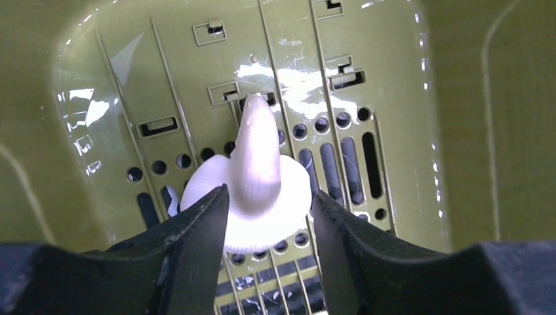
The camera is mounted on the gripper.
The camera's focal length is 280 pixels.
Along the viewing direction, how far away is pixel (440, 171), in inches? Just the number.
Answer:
8
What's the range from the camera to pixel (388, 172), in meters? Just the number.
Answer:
0.21
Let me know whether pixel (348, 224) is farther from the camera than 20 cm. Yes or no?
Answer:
No.
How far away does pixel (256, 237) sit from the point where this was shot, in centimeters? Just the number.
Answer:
18
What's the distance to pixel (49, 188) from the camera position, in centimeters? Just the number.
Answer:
15
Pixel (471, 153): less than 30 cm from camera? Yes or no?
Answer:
Yes.
